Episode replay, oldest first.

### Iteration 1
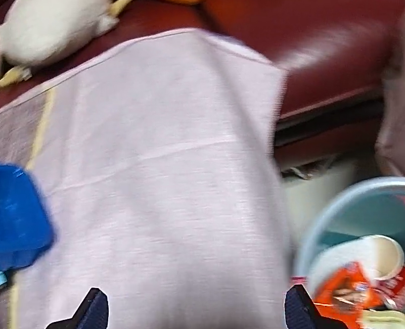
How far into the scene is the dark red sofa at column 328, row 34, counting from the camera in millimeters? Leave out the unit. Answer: 496
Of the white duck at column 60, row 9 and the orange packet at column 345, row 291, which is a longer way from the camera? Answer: white duck

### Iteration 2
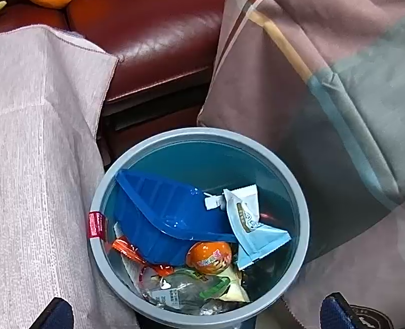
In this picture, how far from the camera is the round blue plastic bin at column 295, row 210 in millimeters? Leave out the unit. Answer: 330
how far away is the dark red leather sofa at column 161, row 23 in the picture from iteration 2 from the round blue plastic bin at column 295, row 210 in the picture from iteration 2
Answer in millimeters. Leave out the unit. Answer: 470
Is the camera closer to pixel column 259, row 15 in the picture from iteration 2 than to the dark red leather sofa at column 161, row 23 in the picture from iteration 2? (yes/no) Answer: yes
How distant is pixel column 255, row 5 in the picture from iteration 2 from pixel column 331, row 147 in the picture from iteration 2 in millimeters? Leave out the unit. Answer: 199
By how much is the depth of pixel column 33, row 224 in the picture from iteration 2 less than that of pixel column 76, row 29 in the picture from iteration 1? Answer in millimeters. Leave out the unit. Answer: 322
